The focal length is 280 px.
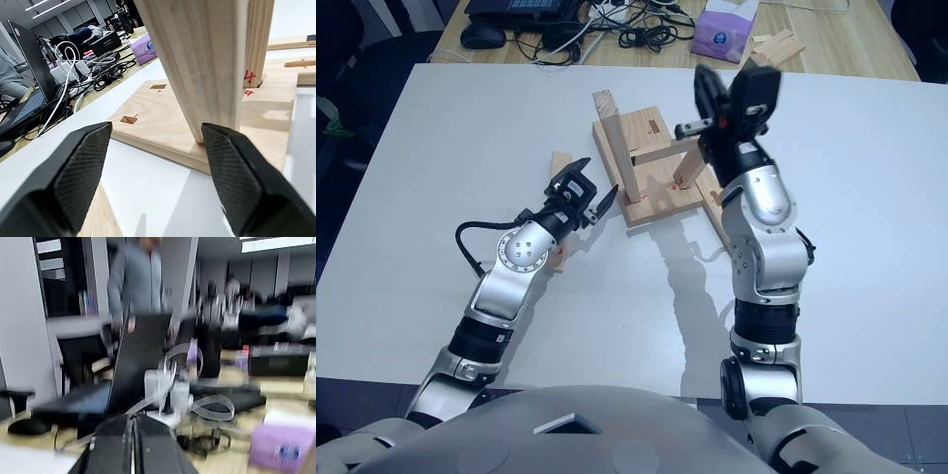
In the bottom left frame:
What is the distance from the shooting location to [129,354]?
66.9 cm

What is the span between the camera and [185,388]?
67.4 centimetres

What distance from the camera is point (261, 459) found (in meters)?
0.466

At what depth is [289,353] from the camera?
1.050 meters

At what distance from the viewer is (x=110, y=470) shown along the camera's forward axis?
0.064 meters

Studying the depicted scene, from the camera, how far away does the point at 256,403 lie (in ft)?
2.449

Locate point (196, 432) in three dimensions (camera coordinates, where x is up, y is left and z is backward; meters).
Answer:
(-0.165, -0.083, -0.584)

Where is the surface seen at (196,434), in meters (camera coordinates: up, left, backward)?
(-0.166, -0.083, -0.573)

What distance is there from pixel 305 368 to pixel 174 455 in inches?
43.21

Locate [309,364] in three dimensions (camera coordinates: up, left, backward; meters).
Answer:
(-0.043, -0.626, -1.219)

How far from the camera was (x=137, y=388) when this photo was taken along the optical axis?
773 mm

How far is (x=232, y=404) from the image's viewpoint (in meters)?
0.713

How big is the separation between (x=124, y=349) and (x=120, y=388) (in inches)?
4.02

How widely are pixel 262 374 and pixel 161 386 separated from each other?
21.41 inches

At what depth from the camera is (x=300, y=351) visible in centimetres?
105.0
